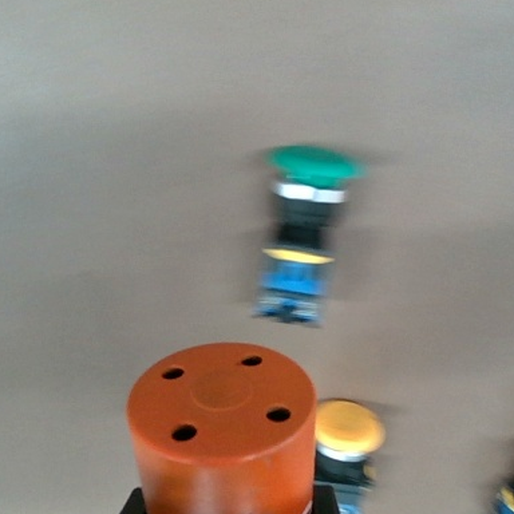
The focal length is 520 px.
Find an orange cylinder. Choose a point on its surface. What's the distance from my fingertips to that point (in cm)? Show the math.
Where the fingertips would meet: at (234, 513), depth: about 16.4 cm
Orange cylinder: at (221, 493), depth: about 10.9 cm
Forward = object depth - fingertip depth = 10.9 - 16.4 = -5.5 cm
Right of the fingertips: about 0.1 cm
Down from the fingertips: about -2.5 cm
Total distance = sqrt(forward^2 + right^2 + down^2) = sqrt((-5.5)^2 + 0.1^2 + (-2.5)^2) = 6.0 cm
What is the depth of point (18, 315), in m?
0.29
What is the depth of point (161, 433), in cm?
11.3
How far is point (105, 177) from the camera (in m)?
0.25
